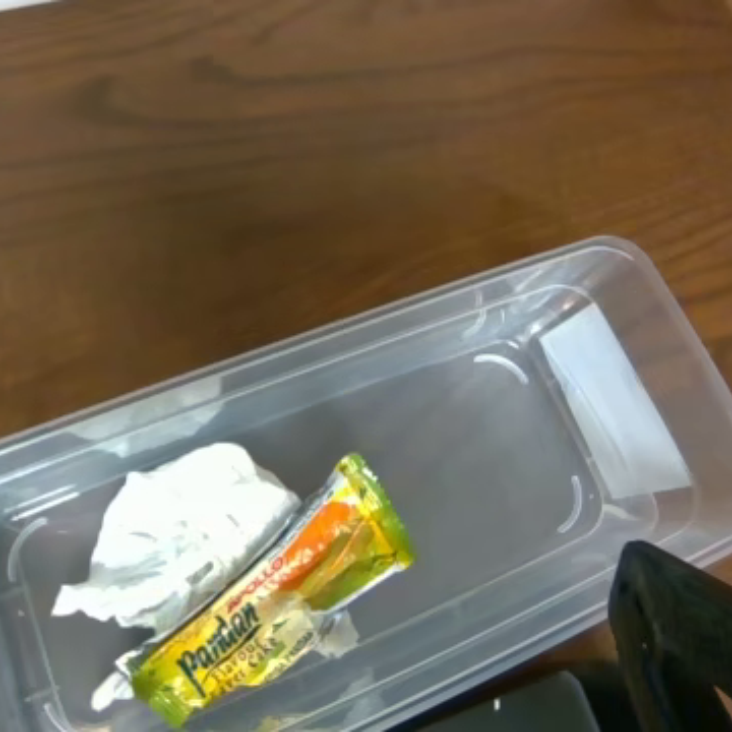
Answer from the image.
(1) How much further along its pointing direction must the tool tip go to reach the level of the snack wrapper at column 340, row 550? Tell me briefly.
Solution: Something like 15.1 cm.
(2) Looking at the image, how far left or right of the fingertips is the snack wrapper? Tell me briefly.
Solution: 2.8 cm to the right, roughly.
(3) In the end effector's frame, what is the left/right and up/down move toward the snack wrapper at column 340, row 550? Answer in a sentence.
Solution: The gripper should go 2.8 cm to the right and 11.8 cm down.
